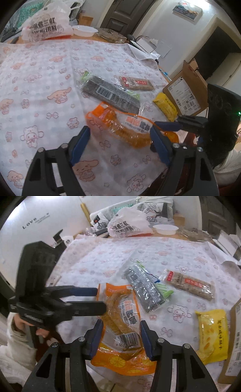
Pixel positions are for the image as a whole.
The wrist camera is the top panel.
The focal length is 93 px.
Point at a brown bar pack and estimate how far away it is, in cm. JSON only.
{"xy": [137, 85], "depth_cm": 25.2}
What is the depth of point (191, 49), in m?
1.024
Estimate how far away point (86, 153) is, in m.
0.111
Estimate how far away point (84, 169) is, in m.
0.095
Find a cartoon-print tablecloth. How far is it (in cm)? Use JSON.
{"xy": [45, 75], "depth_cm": 14.7}
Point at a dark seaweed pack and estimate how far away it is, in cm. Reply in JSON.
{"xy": [111, 95], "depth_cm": 18.0}
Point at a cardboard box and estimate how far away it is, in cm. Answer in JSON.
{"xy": [186, 90], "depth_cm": 24.7}
